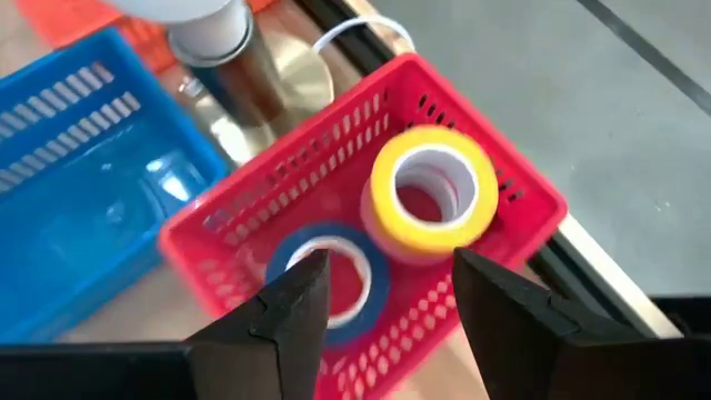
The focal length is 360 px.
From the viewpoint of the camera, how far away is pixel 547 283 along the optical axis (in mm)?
203

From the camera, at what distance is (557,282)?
196 millimetres

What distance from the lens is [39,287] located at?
19.6cm

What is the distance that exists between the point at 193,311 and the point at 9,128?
134 mm

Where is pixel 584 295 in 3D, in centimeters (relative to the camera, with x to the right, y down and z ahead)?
(11.9, 5.1, 19.1)

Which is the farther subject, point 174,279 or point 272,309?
point 174,279

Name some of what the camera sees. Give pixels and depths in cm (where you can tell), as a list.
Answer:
- blue tape roll (331,272)
- yellow tape roll (432,195): 21.1 cm

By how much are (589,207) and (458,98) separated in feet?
3.735

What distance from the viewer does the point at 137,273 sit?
0.187 metres

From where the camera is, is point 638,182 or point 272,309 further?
point 638,182

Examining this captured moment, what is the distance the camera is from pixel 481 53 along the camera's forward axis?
1.260m

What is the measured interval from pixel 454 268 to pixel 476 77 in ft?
4.143

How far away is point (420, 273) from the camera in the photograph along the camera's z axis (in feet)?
0.652

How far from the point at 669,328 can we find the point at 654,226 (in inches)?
46.03

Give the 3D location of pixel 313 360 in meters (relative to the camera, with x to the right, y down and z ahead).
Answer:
(-0.011, 0.038, 0.085)

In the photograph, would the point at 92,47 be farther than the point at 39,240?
No

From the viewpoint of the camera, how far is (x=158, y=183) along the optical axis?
0.706 feet

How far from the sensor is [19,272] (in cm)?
19.8
